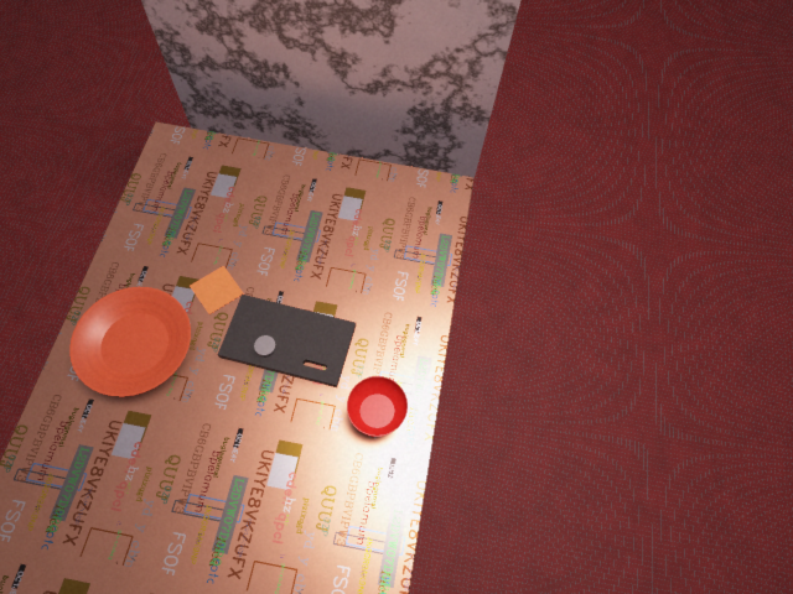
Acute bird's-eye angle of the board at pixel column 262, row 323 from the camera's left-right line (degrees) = 14
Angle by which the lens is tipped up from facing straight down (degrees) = 25
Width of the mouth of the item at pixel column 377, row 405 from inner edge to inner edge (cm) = 9.1
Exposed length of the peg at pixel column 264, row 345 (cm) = 1.1
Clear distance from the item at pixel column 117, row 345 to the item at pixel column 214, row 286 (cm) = 3.4
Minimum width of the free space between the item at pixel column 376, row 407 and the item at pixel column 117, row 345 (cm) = 26.8
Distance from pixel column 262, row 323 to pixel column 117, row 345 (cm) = 23.3
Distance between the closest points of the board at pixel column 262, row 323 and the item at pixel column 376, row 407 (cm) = 3.3
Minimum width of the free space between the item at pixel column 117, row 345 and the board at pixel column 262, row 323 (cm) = 4.6
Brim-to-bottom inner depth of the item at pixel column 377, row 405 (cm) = 3.3
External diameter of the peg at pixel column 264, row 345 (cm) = 3.3
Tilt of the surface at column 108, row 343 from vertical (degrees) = 89
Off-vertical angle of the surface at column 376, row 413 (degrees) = 90
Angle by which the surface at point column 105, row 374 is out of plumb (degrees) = 67
